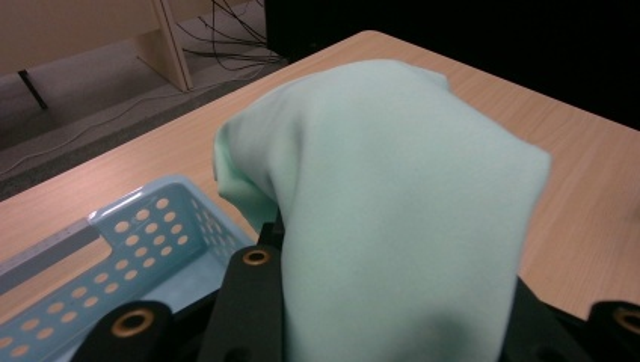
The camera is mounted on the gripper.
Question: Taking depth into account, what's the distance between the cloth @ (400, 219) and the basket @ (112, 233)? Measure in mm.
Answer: 226 mm

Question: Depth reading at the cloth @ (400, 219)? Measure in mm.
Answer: 66 mm

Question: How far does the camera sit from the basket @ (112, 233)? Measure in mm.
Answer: 224 mm

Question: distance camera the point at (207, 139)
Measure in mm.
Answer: 396 mm

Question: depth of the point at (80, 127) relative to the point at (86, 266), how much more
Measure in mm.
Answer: 1210 mm

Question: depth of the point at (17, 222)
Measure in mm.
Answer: 311 mm

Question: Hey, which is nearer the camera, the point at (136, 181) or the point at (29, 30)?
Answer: the point at (136, 181)

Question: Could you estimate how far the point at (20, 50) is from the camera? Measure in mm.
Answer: 1160 mm

